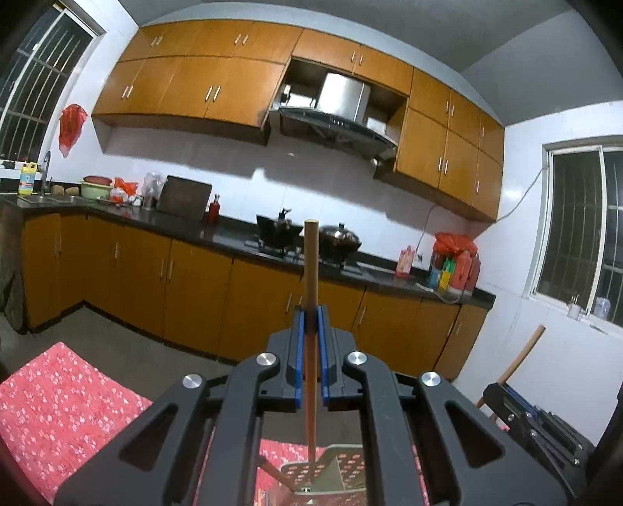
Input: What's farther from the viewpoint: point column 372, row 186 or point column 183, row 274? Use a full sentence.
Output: Comparing how far point column 372, row 186 and point column 183, row 274 are from the camera, the farther is point column 372, row 186.
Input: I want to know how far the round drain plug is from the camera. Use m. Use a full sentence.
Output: This photo doesn't show any round drain plug.
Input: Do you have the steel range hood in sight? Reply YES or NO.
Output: YES.
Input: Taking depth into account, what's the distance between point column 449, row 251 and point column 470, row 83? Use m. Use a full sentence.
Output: Going straight from point column 449, row 251 to point column 470, row 83 covers 1.60 meters.
